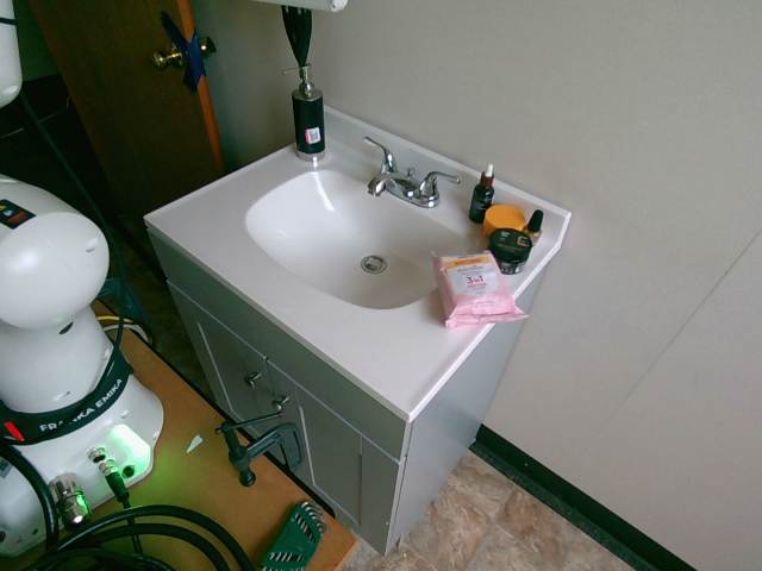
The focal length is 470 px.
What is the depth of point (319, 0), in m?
0.77
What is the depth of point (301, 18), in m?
0.82
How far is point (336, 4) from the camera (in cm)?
76.3
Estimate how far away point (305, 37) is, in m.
0.85
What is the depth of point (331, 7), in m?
0.77
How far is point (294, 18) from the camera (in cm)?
82.4
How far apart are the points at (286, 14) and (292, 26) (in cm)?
2.1
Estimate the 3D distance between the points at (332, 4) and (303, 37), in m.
0.10
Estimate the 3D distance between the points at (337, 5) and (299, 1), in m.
0.08
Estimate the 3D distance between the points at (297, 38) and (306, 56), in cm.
3.7
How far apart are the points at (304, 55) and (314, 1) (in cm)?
10.5
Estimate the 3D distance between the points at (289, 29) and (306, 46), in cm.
4.0
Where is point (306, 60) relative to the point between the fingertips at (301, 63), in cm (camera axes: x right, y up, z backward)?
1.0, 0.5, 0.3
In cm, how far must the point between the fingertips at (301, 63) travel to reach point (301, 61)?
1.4
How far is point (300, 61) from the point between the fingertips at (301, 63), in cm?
1.5
